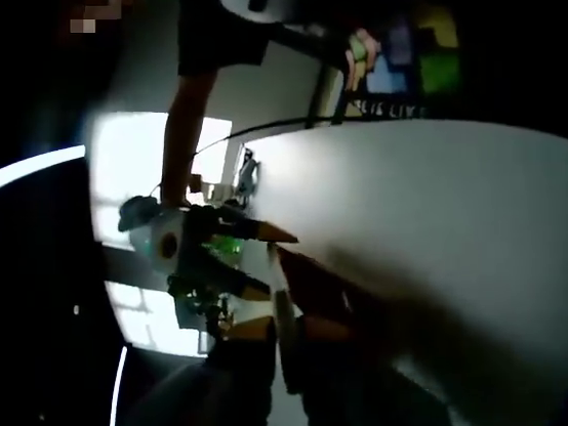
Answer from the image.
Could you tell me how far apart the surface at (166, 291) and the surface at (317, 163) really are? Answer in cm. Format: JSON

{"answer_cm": 299.7}

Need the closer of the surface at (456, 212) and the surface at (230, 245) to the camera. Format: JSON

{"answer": "surface at (456, 212)"}

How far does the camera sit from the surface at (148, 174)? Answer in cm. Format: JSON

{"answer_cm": 203.9}

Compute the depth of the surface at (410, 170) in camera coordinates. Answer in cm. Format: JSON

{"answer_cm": 11.7}

